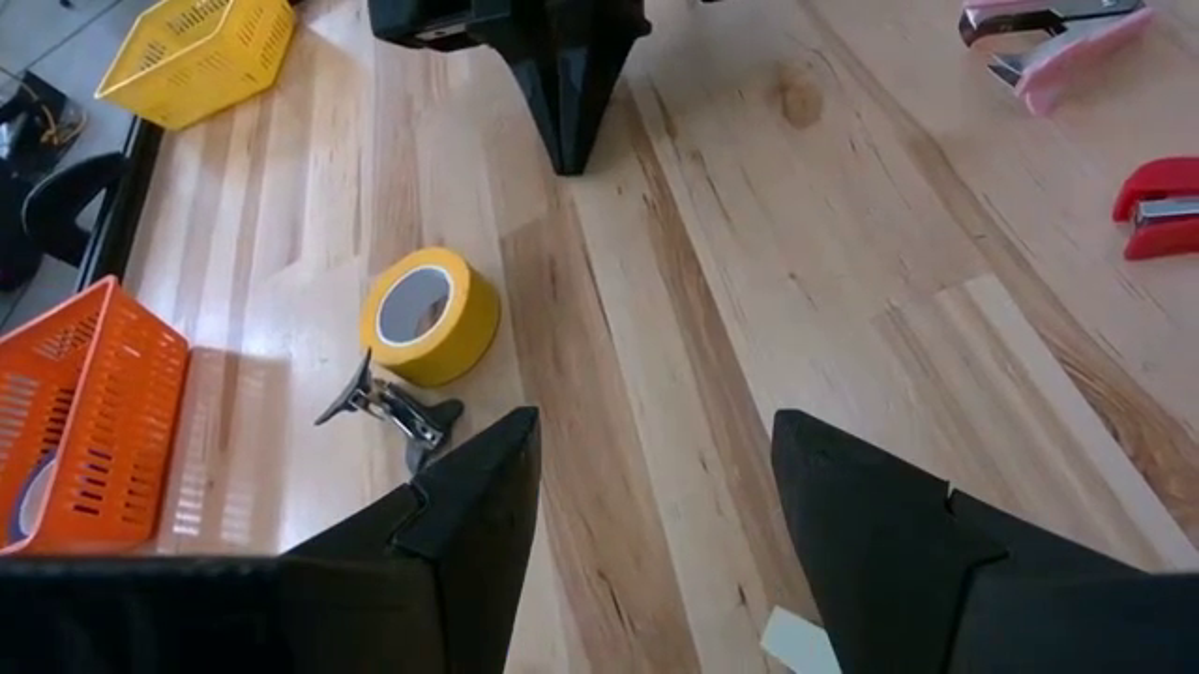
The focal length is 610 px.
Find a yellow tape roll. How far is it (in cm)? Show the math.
Pixel: (431, 354)
Endpoints: (383, 364), (476, 272)
Apparent size = √((476 − 383)² + (364 − 272)²) = 131 px
Actual size ≈ 5.8 cm
Depth = focal length × actual size / apparent size = 610 × 5.8 / 131 = 27.0 cm
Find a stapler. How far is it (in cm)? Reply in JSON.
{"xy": [1093, 27], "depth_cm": 20.9}
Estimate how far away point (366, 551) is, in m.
0.060
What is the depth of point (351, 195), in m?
0.381
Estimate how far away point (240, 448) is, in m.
0.322
